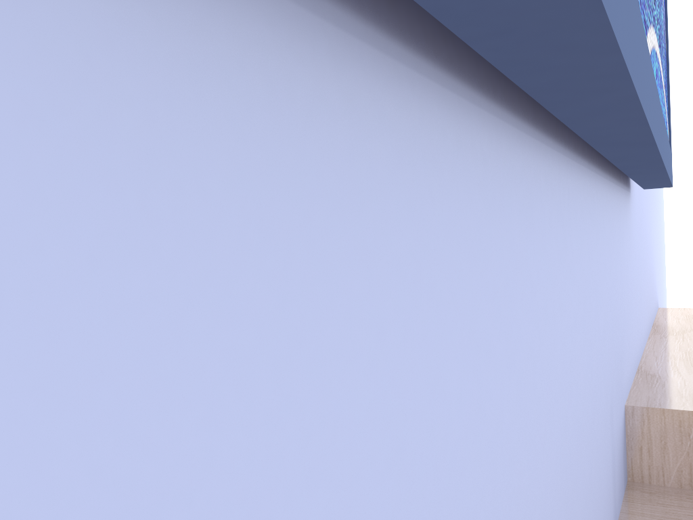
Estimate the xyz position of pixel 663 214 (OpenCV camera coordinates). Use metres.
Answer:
(1.45, -0.21, 2.74)

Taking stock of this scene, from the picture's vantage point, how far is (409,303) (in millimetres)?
230

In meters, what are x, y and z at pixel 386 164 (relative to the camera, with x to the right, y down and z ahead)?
(0.01, -0.03, 0.22)

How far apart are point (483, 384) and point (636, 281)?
1058 millimetres

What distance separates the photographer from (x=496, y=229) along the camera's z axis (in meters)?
0.34

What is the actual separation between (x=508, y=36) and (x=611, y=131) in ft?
0.88

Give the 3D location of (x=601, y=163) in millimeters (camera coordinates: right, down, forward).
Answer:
(326, -123, 768)

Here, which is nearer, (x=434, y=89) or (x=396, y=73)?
(x=396, y=73)

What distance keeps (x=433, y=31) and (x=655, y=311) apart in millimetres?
1878

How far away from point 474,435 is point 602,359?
501 mm

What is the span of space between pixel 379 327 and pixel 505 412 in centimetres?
17

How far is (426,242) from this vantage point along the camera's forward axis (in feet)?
0.81

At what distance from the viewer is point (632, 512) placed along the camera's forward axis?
85 cm

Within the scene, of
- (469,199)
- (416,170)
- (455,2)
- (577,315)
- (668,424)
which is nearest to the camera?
(455,2)

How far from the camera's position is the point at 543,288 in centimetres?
45

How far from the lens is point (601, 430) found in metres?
0.71

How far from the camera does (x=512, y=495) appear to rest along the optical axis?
1.16 ft

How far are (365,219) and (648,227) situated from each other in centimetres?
169

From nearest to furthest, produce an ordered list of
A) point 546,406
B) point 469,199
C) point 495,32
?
point 495,32, point 469,199, point 546,406

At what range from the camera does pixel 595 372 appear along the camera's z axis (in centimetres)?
67

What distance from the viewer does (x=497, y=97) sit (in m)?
0.35

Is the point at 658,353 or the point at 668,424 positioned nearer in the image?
the point at 668,424

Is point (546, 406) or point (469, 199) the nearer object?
point (469, 199)
